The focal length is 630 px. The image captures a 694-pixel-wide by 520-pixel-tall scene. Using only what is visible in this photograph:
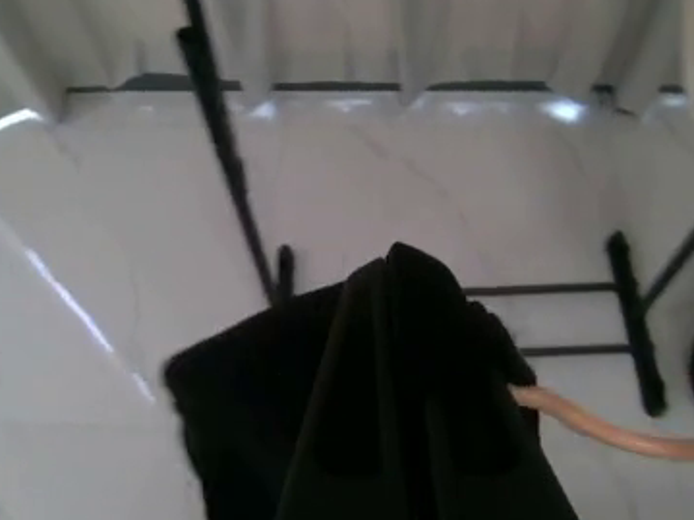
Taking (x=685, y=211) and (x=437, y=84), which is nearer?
(x=685, y=211)

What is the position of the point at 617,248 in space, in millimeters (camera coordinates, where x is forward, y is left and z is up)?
(1354, -578, 23)

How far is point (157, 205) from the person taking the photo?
1.491 m

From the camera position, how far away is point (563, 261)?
4.522 feet

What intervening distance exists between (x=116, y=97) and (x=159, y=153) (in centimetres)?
23.9

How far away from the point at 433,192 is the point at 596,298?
432mm

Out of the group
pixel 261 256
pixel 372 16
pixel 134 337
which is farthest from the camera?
pixel 372 16

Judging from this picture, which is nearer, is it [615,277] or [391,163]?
[615,277]

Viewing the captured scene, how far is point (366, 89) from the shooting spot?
1.653 meters

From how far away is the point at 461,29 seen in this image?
1.537 meters

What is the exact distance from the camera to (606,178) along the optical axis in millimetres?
1495

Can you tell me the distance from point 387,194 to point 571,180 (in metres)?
0.432

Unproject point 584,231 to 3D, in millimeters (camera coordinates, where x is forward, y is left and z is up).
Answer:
(1417, -531, 63)

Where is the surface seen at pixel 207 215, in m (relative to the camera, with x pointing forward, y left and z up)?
(1.471, 0.322, 0.102)

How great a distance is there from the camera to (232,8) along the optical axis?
1.444 metres

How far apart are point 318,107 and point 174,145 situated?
1.231 feet

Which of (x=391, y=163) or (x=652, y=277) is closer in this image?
(x=652, y=277)

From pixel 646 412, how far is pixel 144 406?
97.2 cm

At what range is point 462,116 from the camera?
1.612m

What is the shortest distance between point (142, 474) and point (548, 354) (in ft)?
2.691

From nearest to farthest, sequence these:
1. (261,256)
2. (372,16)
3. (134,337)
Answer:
(261,256) < (134,337) < (372,16)

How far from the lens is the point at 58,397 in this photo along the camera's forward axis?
123.4 centimetres

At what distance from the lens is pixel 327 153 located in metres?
1.561
